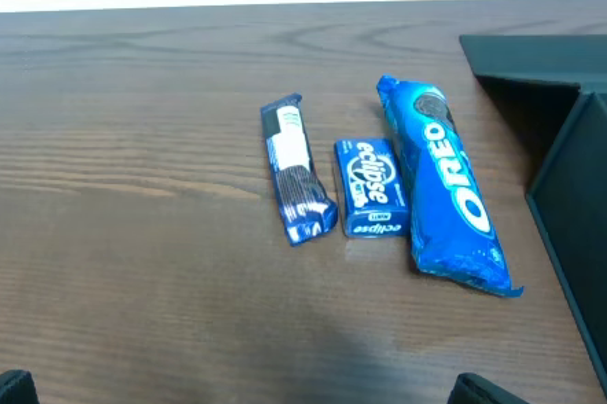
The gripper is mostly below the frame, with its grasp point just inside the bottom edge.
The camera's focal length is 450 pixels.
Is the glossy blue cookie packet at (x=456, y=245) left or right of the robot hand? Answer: Right.
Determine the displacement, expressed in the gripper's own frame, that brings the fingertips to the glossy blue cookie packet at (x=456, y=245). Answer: 11.5 cm to the right, 3.4 cm down, 13.7 cm forward.
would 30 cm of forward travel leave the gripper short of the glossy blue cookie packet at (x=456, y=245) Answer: No.
